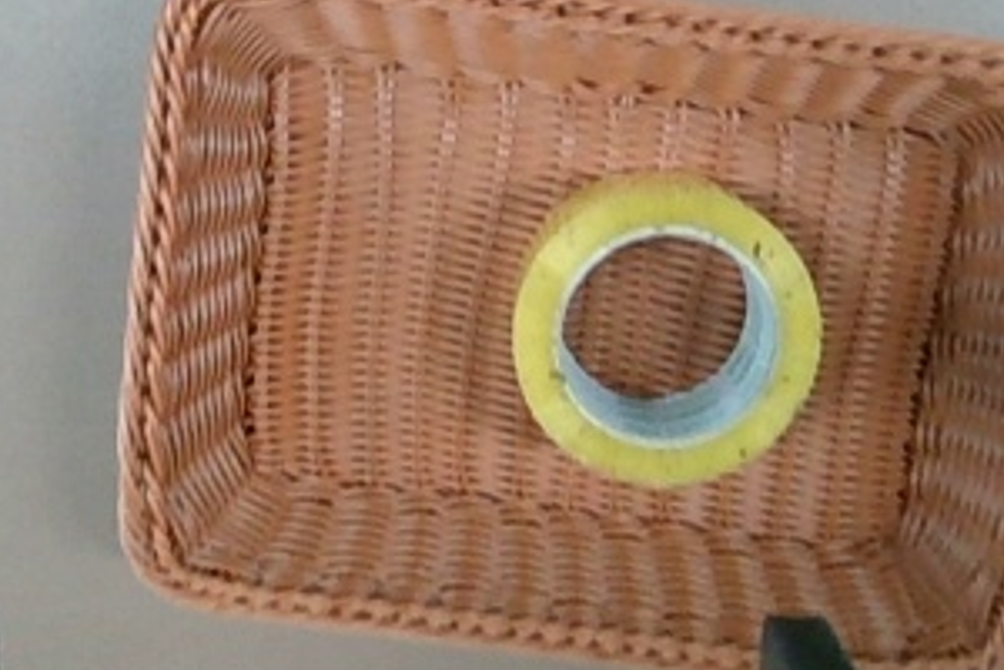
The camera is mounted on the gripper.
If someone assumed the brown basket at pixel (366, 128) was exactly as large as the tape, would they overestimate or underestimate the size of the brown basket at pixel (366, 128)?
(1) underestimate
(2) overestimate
1
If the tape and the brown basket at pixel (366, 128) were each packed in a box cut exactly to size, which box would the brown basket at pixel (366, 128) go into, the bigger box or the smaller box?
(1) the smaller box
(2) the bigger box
2
